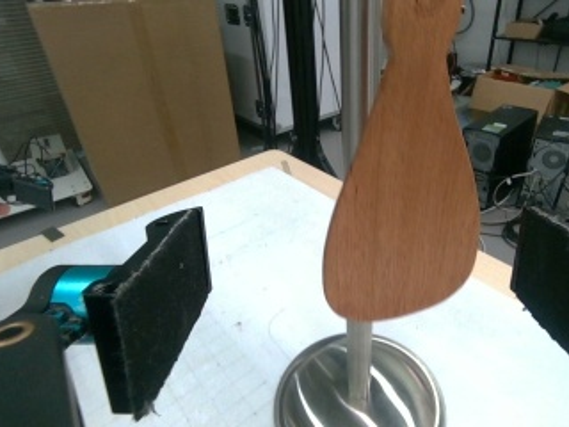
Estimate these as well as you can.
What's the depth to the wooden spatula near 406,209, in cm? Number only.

15.8

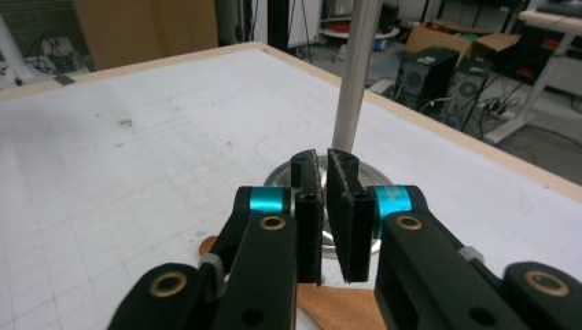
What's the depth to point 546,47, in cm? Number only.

217.0

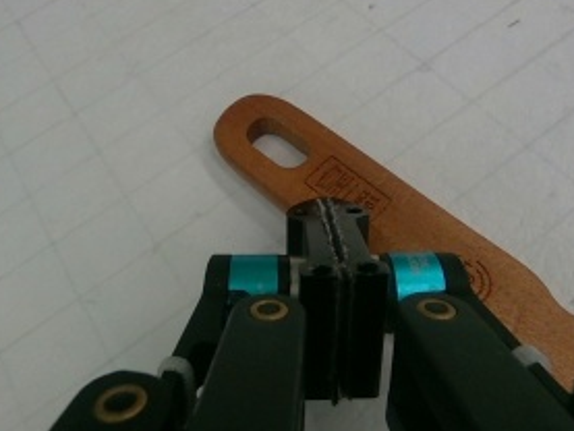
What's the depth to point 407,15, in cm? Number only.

14.7

